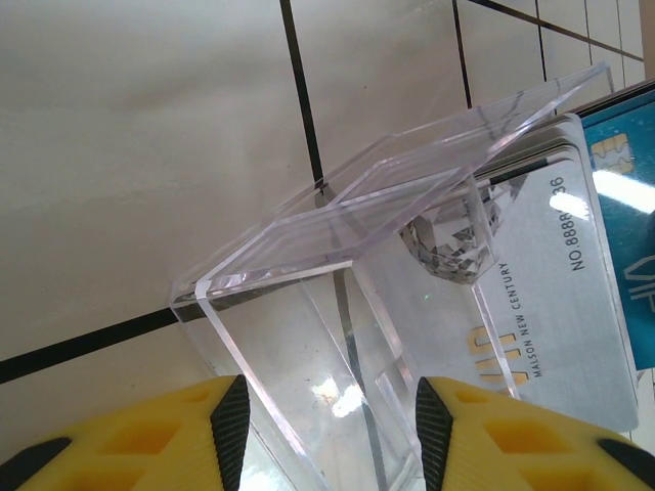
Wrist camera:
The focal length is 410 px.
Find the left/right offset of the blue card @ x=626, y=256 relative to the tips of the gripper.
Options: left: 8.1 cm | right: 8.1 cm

right: 8.1 cm

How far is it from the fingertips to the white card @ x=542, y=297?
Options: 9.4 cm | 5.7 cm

5.7 cm

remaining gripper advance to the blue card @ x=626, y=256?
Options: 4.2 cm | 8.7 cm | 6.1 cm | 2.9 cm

2.9 cm

